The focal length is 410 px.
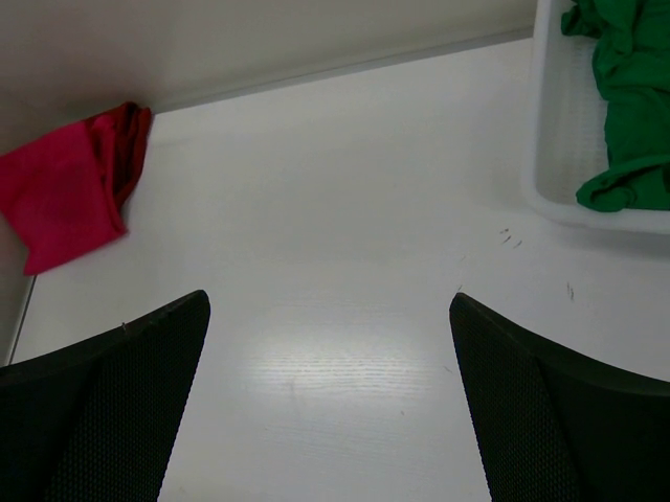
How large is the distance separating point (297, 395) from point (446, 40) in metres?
0.549

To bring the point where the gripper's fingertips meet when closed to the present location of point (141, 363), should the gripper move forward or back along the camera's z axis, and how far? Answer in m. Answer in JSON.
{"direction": "back", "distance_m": 0.048}

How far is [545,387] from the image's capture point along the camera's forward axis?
79mm

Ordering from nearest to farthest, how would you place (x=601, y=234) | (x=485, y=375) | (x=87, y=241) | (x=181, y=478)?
1. (x=485, y=375)
2. (x=601, y=234)
3. (x=181, y=478)
4. (x=87, y=241)

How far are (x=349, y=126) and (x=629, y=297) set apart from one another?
42.3 cm

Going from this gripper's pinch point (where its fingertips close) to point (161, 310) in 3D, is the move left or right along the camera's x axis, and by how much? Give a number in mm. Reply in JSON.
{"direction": "left", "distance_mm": 48}

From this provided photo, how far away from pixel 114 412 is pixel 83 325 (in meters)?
0.701

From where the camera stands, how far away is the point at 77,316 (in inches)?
26.85

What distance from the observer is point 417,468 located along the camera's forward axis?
0.444 meters

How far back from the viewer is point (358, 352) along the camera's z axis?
0.505 m

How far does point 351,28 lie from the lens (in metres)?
0.600

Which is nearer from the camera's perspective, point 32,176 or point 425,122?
point 425,122

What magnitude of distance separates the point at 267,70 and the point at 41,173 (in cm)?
44.6

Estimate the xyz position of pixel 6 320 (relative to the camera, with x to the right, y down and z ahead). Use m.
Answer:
(-0.614, 0.132, 0.738)

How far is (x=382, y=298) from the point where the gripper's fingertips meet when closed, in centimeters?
37.5

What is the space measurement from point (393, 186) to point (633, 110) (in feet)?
0.934

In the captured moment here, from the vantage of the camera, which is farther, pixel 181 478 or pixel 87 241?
pixel 87 241

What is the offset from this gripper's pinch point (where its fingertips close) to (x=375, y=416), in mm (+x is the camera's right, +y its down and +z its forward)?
(42, 177, 326)

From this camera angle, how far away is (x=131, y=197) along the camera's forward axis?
28.76 inches

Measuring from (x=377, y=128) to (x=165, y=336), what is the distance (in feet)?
1.759

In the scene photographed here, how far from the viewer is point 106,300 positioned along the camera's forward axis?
672 mm

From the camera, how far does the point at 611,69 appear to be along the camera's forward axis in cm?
46.4

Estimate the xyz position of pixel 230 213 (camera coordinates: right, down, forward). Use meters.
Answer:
(-0.177, -0.053, 0.642)

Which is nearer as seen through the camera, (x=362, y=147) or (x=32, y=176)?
(x=362, y=147)

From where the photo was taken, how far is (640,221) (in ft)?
1.147

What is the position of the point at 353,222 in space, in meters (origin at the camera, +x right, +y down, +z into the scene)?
(0.012, -0.035, 0.565)

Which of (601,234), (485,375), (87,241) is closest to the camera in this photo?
(485,375)
